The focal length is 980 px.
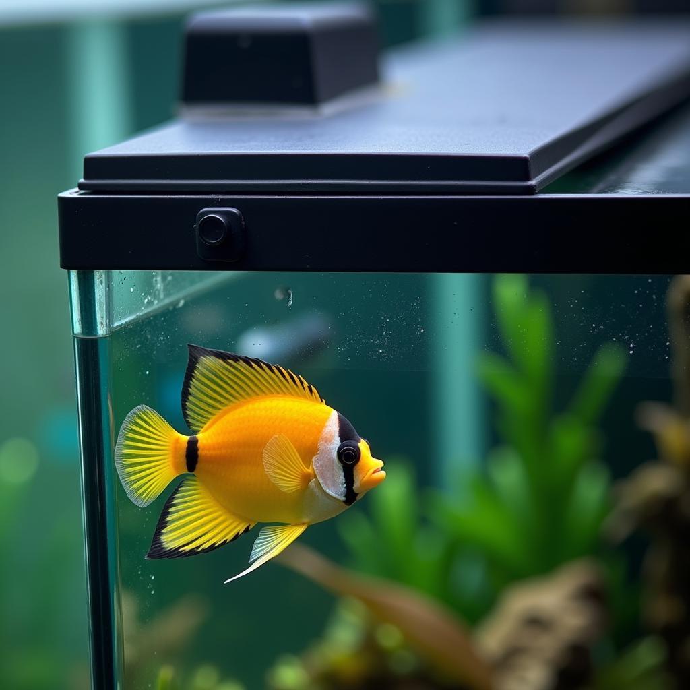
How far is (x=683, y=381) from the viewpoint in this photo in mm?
959

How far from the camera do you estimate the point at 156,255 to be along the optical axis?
486 millimetres

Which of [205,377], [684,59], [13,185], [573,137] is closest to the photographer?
[205,377]

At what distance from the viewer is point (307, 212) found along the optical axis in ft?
1.55

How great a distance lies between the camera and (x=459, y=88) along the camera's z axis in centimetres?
90

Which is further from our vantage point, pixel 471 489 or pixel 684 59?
pixel 471 489

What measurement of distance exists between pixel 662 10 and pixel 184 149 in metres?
1.70

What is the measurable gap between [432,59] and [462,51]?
0.11m

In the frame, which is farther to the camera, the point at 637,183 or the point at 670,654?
the point at 670,654

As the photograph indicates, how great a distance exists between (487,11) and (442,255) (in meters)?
1.82

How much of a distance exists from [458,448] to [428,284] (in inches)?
65.4

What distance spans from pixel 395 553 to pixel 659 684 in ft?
1.48

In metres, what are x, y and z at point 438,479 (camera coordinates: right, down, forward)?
(0.19, 0.28, 2.00)

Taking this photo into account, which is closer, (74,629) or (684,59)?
(684,59)

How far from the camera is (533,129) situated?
0.60 meters

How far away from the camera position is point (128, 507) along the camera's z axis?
483 millimetres

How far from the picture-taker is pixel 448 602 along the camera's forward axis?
65.5 inches

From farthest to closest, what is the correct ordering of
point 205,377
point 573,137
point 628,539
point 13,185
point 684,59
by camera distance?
point 628,539 → point 13,185 → point 684,59 → point 573,137 → point 205,377

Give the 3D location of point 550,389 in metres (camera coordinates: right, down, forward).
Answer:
(0.41, 0.09, 1.97)

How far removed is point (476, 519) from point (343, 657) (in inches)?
12.5

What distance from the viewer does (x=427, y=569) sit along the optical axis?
1643mm

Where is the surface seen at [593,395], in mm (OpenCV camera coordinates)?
(406, 83, 1600)

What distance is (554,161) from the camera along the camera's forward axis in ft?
1.78
